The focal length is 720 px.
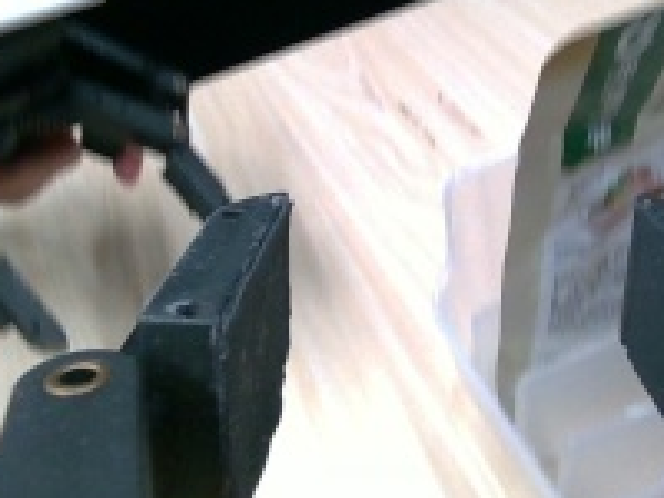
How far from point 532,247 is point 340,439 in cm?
14.3

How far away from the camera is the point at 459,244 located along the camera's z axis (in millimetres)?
265

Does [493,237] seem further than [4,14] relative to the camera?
Yes

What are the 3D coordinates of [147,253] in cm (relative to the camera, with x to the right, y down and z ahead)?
(-9.8, 0.2, 39.7)

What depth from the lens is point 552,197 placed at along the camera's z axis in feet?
0.56

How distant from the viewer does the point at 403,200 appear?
38.1 centimetres

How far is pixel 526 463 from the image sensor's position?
217mm

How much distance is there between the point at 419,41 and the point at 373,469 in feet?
1.02

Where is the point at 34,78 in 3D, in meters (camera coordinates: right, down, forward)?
(-0.114, -0.066, 0.282)

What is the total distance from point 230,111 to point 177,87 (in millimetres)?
172

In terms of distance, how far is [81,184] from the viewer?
454 millimetres

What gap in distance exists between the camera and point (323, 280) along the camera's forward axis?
0.35m

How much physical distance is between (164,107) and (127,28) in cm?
74.7

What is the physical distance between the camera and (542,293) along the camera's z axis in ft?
0.65

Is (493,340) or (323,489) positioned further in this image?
(323,489)

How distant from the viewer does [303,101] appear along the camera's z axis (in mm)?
466

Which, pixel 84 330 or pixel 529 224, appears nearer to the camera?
pixel 529 224

